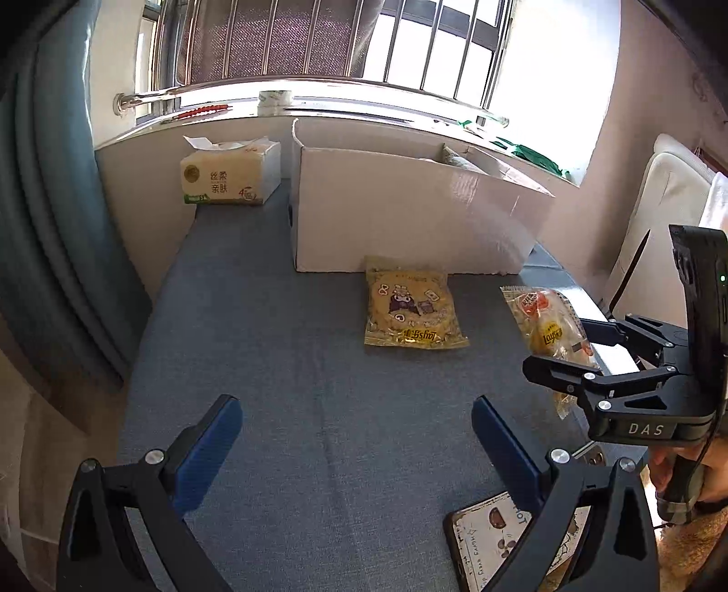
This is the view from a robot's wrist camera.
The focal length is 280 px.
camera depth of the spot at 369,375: 7.6in
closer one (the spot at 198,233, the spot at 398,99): the spot at 198,233
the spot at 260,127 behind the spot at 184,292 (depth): 5.9in
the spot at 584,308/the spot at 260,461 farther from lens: the spot at 584,308
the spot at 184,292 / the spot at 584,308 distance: 19.7in
